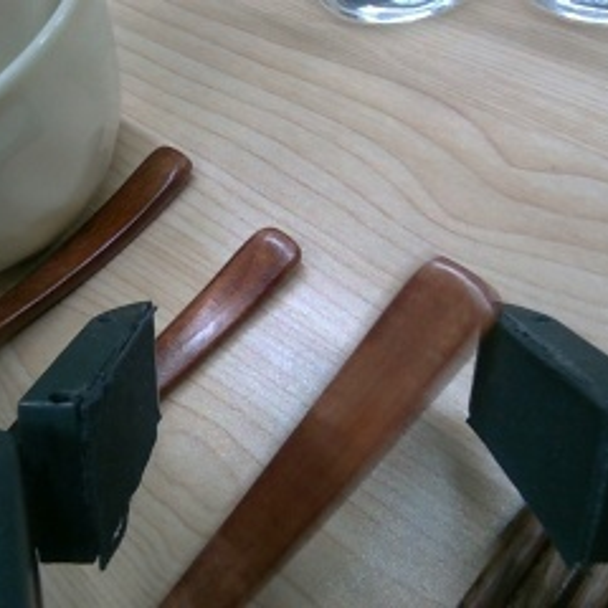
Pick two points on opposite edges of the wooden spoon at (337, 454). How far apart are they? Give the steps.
Actual span ≈ 1.7 cm
Endpoints: (300, 425), (362, 473)
Span in the image = √((362 − 300)² + (473 − 425)²) = 78 px
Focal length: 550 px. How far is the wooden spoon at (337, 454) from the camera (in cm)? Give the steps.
Distance from the camera = focal length × actual span ÷ span in the image = 550 × 1.7 ÷ 78 = 12.0 cm
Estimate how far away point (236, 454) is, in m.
0.13
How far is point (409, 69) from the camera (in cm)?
18.2
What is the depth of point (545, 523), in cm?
8.0
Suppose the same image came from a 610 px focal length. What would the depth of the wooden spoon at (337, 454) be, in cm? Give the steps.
Distance from the camera = focal length × actual span ÷ span in the image = 610 × 1.7 ÷ 78 = 13.3 cm
